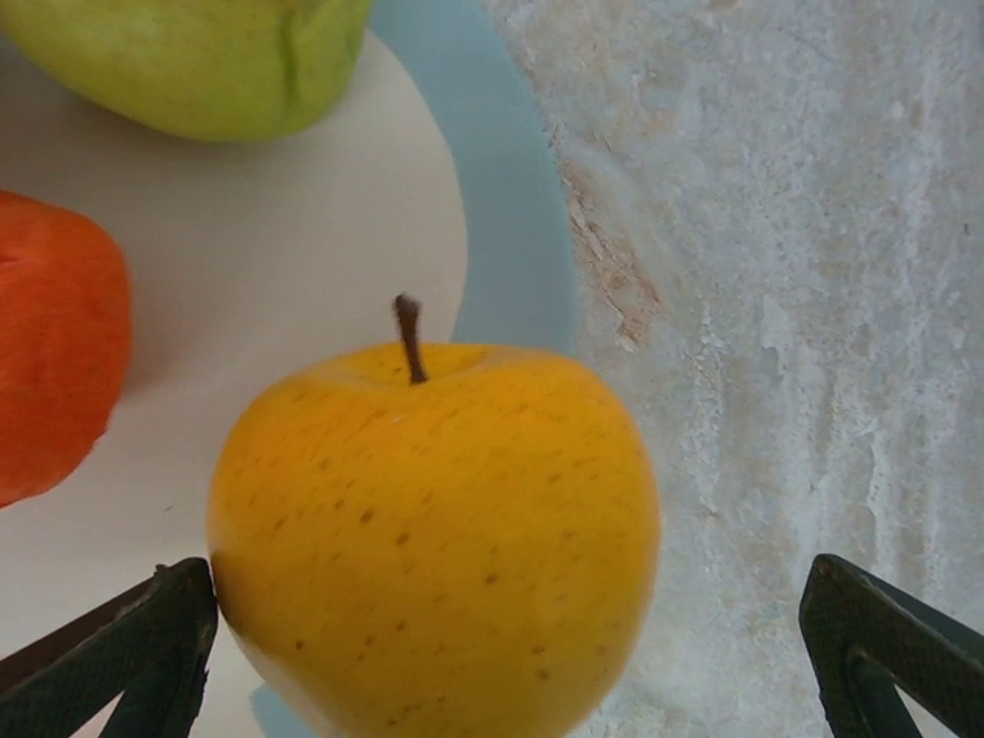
- Scrolling through this picture from its lower end, which of the yellow apple seen at (437, 537) or the orange fruit seen at (54, 369) do you come across first?
- the yellow apple
- To guard the yellow apple seen at (437, 537) against a sideways collision with the orange fruit seen at (54, 369), on which side of the yellow apple seen at (437, 537) should a bumper go, right or left?
- left
- Suppose the picture is spun 180°: on which side of the yellow apple seen at (437, 537) does the orange fruit seen at (54, 369) land, left or right?
- right
